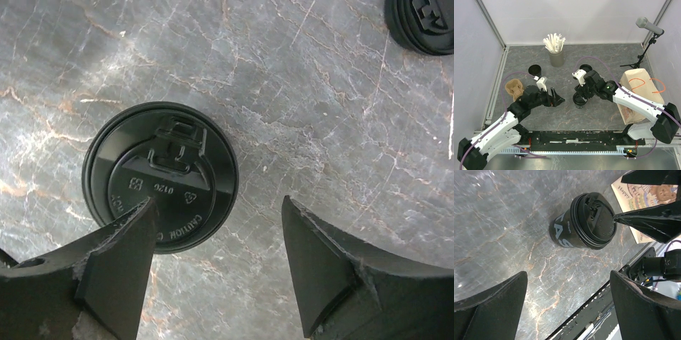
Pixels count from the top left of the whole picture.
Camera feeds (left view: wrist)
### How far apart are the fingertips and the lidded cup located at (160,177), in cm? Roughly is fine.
Around 4 cm to the lidded cup located at (160,177).

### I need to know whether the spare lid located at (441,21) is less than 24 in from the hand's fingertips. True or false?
True

